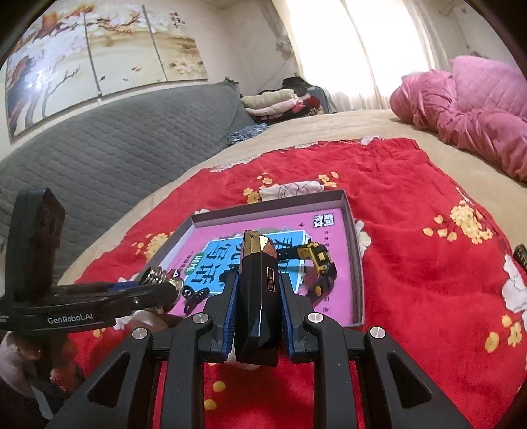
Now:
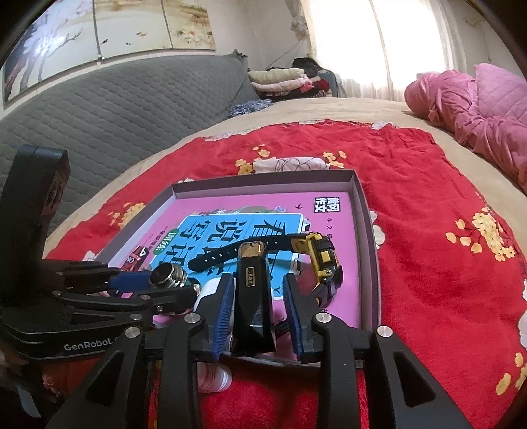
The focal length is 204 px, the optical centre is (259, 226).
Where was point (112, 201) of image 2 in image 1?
[133, 233]
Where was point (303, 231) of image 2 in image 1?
[306, 243]
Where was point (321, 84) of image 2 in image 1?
[311, 102]
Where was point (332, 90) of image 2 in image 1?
[323, 105]
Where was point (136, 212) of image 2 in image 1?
[161, 241]
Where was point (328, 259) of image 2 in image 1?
[323, 258]
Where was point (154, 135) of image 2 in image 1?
[160, 168]
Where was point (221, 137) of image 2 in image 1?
[225, 167]
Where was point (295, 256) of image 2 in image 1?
[301, 262]
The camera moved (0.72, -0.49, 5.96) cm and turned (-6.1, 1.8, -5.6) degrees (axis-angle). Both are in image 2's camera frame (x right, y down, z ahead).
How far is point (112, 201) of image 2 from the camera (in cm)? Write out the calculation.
In image 1: (133, 233)
Lens distortion: too large to triangulate
Depth ≈ 41.4 cm
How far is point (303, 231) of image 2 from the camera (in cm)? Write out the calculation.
In image 1: (306, 243)
Lens distortion: small
With the camera's turn undone = (306, 243) rotated by (6.1, -1.8, 5.6) degrees = (298, 225)
Parallax in y = 225 - 231 = -6 px, too small to triangulate
Depth ≈ 20.8 cm
